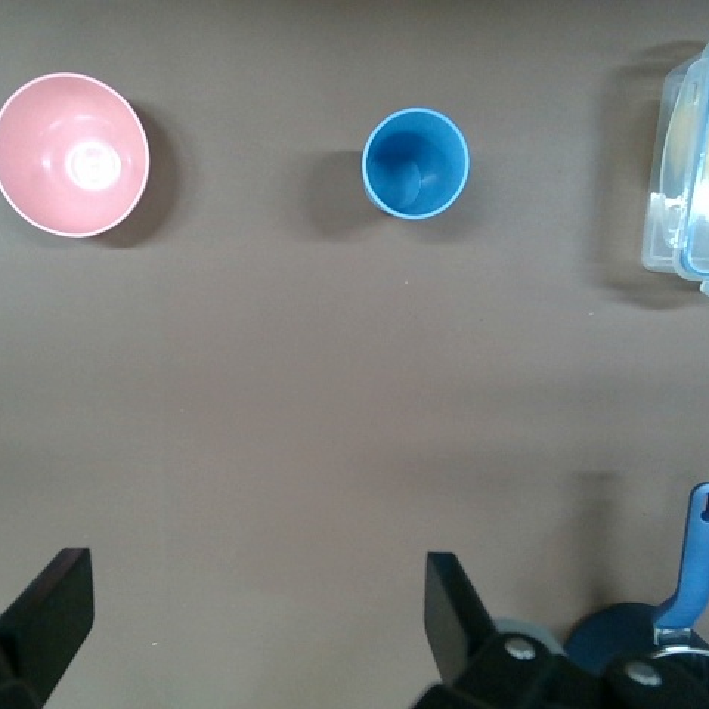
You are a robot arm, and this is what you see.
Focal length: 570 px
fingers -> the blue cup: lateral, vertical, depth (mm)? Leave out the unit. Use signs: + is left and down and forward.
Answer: (-118, -195, +384)
